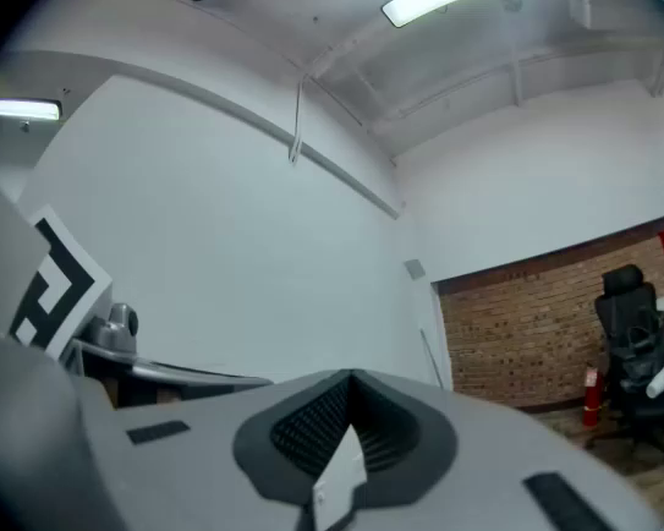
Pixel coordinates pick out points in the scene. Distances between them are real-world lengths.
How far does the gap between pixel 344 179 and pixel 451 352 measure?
1835 millimetres

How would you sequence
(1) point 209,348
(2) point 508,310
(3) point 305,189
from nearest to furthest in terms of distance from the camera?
(1) point 209,348
(3) point 305,189
(2) point 508,310

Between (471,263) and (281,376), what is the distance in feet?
5.428

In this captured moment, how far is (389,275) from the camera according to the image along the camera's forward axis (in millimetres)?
1380

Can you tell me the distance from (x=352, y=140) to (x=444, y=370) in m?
2.272

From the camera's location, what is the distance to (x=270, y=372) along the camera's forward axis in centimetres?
57.5

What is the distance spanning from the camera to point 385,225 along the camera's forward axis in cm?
157.9

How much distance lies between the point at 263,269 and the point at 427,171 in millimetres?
1995

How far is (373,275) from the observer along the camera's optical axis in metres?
1.209

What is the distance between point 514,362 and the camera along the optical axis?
1.024 m

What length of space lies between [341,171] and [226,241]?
90.7 cm

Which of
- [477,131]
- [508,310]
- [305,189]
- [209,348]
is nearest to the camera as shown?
[209,348]

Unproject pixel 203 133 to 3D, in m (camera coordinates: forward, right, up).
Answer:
(0.598, -0.533, 0.534)

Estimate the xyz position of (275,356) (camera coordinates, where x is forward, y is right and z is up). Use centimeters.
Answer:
(60.8, -20.6, -32.1)

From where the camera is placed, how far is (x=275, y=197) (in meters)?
0.799

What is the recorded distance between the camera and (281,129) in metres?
0.855

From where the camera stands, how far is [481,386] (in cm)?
118.2

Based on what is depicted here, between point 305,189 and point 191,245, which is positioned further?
point 305,189

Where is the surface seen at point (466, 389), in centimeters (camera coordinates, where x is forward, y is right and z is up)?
(127.1, 126.4, -119.3)

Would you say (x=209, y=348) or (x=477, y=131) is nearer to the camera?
(x=209, y=348)

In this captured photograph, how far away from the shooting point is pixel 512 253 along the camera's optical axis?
43.54 inches

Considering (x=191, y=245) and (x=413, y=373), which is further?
(x=413, y=373)

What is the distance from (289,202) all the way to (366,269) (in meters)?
0.620
